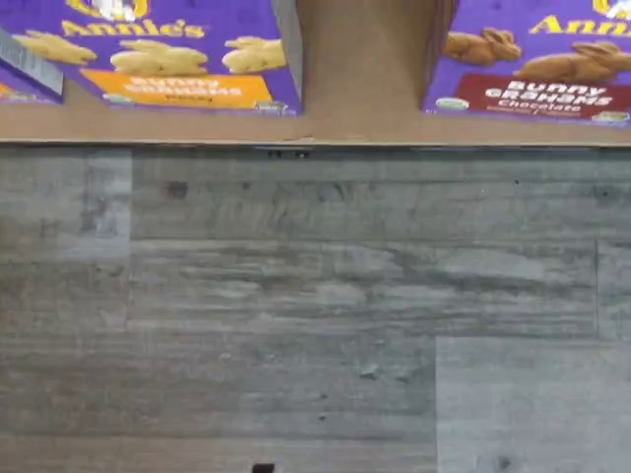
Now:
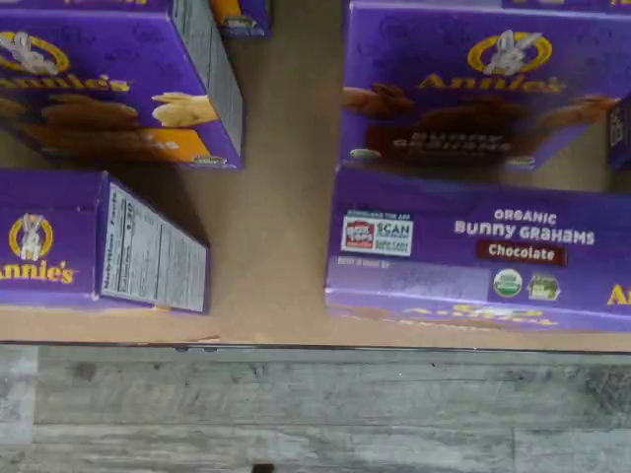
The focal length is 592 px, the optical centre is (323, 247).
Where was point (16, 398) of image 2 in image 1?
[112, 216]
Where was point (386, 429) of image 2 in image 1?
[469, 243]
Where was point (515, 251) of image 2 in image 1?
out of view
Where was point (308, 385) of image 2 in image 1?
[391, 203]
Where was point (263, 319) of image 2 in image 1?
[357, 120]
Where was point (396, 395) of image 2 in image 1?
[479, 212]
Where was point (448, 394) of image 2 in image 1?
[531, 210]
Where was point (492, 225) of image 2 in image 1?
out of view
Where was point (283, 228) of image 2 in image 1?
[376, 27]
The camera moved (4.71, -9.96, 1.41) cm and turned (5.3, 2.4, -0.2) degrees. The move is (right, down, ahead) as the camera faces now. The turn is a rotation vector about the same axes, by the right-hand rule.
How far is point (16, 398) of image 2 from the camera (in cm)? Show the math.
Same point in image 1: (112, 216)
Lens distortion: small
Corrected for the turn = (112, 216) rotated by (-5.3, -2.4, 0.2) degrees = (84, 270)
Shift in y = 270 - 398 = -128 px
Pixels from centre = 270 - 247 = 23 px
Depth = (focal length * move down - pixels from centre * move ahead) / shift = (592 * (-9.96) - 23 * 1.41) / (-128) = (-5896.32 - 32.43) / (-128) = -5928.75 / (-128) = 46.3 cm
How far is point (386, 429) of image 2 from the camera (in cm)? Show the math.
Same point in image 1: (469, 243)
Lens distortion: small
Corrected for the turn = (469, 243) rotated by (-5.3, -2.4, 0.2) degrees = (443, 298)
Shift in y = 298 - 429 = -131 px
Pixels from centre = 298 - 247 = 51 px
Depth = (focal length * move down - pixels from centre * move ahead) / shift = (592 * (-9.96) - 51 * 1.41) / (-131) = (-5896.32 - 71.91) / (-131) = -5968.23 / (-131) = 45.6 cm
